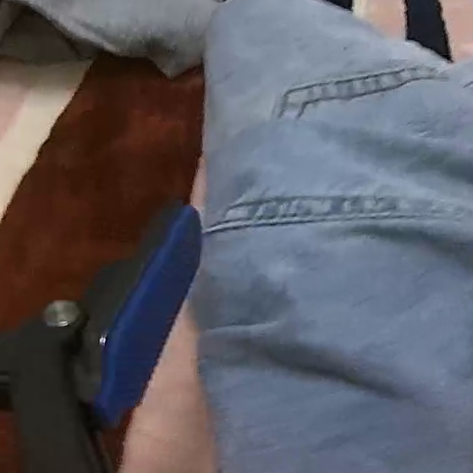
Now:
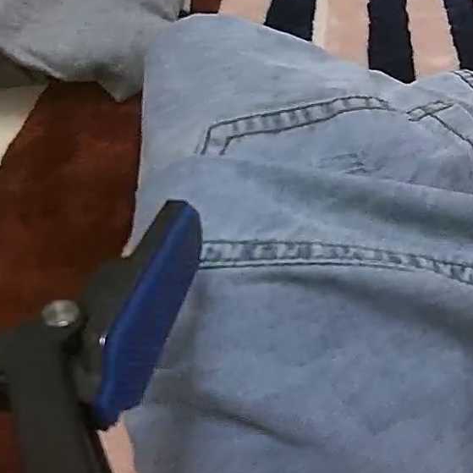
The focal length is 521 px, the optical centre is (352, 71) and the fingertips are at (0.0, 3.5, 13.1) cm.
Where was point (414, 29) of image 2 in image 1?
[447, 17]
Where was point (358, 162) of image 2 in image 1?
[428, 128]
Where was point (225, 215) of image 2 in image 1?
[310, 174]
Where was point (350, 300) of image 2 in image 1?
[436, 253]
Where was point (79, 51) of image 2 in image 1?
[132, 25]
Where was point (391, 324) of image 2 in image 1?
[471, 277]
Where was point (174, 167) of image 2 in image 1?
[250, 131]
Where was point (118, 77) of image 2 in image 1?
[170, 53]
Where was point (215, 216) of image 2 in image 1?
[301, 175]
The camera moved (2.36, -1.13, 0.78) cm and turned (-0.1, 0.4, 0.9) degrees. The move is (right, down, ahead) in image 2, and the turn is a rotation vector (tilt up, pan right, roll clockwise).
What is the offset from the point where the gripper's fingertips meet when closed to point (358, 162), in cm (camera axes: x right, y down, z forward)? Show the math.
In image 1: (428, 128)
Lens distortion: small
With the camera's turn undone = (428, 128) rotated by (0.1, -0.4, -0.9) degrees = (425, 126)
Parallax in x = 425 − 358 = 67 px
Pixels from centre = 425 − 352 = 73 px
Depth = (focal length × move right − pixels from centre × move ahead) ÷ parallax = (521 × 2.36 − 73 × 0.78) ÷ 67 = (1229.56 − 56.94) ÷ 67 = 1172.62 ÷ 67 = 17.5 cm
Right of the camera = (x − centre x) × depth ÷ focal length = (358 − 352) × 17.5 ÷ 521 = 0.2 cm
Down from the camera = (y − centre y) × depth ÷ focal length = (162 − 71) × 17.5 ÷ 521 = 3.1 cm
Offset = (right, down, depth) − fingertips = (0.2, 3.1, 17.5) − (0.0, 3.5, 13.1) = (0.2, -0.4, 4.4) cm
Between the fingers? no
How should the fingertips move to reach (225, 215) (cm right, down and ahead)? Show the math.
In image 1: (310, 174)
Lens distortion: too large to triangulate
Depth by eye ≈ 14.7 cm
Right of the camera ≈ -3.8 cm
Down from the camera ≈ 4.3 cm
Offset = (right, down, depth) − fingertips = (-3.8, 4.3, 14.7) − (0.0, 3.5, 13.1) = (-3.8, 0.8, 1.6) cm
Between the fingers? maybe
